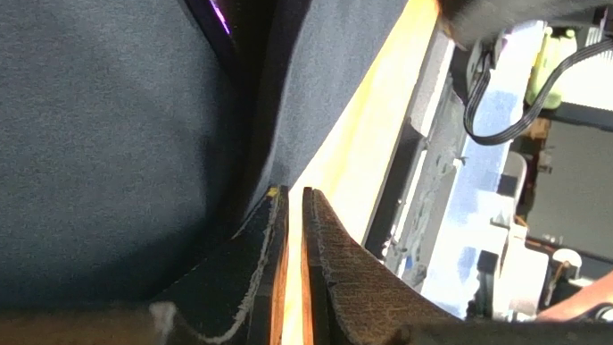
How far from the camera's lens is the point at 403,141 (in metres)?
0.299

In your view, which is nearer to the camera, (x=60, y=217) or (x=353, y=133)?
(x=60, y=217)

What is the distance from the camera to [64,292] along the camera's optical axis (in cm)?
9.1

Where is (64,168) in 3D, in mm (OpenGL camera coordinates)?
(-36, 1, -84)

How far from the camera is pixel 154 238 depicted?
11.0 cm

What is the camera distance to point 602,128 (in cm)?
408.9

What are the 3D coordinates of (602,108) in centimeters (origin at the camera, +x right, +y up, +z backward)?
(209.9, 45.7, -410.8)

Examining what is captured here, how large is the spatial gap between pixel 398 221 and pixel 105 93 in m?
0.226

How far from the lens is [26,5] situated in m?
0.071

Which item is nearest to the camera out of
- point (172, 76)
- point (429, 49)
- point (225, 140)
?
point (172, 76)

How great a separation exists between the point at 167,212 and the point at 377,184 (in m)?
0.153

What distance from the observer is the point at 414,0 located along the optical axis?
23.4 centimetres

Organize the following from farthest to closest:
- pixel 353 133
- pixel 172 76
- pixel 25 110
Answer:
pixel 353 133
pixel 172 76
pixel 25 110

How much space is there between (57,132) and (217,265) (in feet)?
0.105

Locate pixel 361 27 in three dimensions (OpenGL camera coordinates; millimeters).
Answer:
(15, 40, -156)

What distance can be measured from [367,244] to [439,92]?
9.5cm

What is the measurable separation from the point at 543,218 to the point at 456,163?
157.85 inches

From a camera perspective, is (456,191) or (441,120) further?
(456,191)

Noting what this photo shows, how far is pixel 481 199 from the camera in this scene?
0.642 meters

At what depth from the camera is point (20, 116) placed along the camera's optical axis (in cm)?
7.5

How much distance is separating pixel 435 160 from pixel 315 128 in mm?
204

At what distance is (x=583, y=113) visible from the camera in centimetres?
411.6
